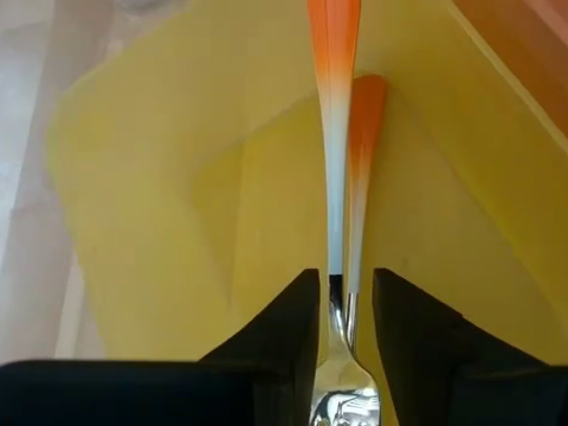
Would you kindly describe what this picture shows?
A black gripper is positioned around a utensil with an orange-and-white handle, above a yellow surface with a similar handle shape visible behind it.

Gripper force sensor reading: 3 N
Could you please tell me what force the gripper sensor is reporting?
3 N

Would you say the spot at pixel <481, 193> is behind the spot at pixel <70, 195>, depth-wise, from the camera's view?
No

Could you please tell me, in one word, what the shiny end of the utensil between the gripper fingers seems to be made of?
Metal

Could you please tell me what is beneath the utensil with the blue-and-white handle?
The handle is actually orange and white, and beneath it is a yellow surface.

